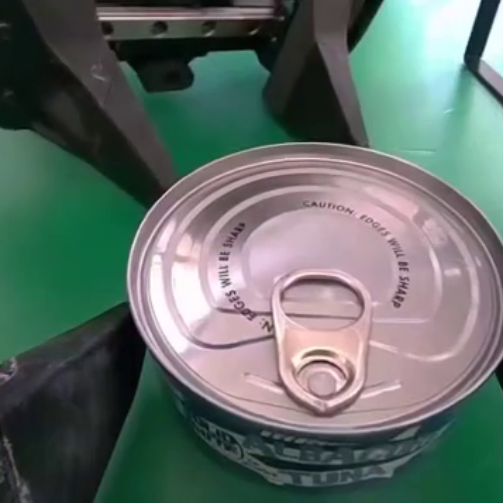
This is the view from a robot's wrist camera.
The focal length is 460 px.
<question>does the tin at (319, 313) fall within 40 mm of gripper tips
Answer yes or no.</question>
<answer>yes</answer>
